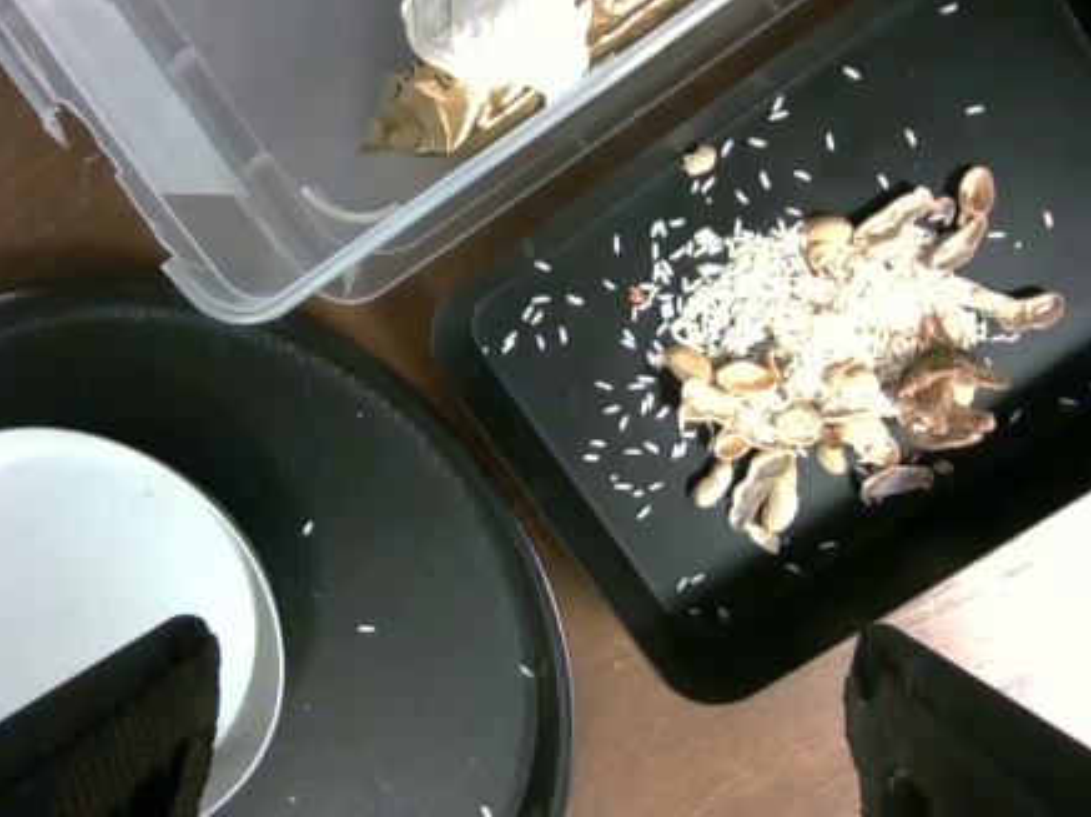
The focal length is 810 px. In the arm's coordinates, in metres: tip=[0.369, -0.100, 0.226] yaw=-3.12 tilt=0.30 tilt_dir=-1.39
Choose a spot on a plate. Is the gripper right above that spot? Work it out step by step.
Plate: pixel (43, 543)
Going straight down, the gripper lands at: (558, 378)
Gap right in the image ≈ -0.218 m
Gap up in the image ≈ -0.074 m
Image right, in the arm's axes = (cos(yaw), sin(yaw)) = (cos(-3.12), sin(-3.12)) = (-1.000, -0.022)
Image up, in the arm's axes = (-sin(yaw), cos(yaw)) = (0.022, -1.000)
Move = gap right × image right + gap up × image up = -0.218 × (-1.000, -0.022) + (-0.074) × (0.022, -1.000) = (0.216, 0.079) m
Goal = tip + move = (0.369, -0.100) + (0.216, 0.079) = (0.585, -0.021) m
Distance to move = √(0.216² + 0.079²) = 0.230 m
Lined up (within 0.02 m)? 0.230 ≥ 0.02, so no
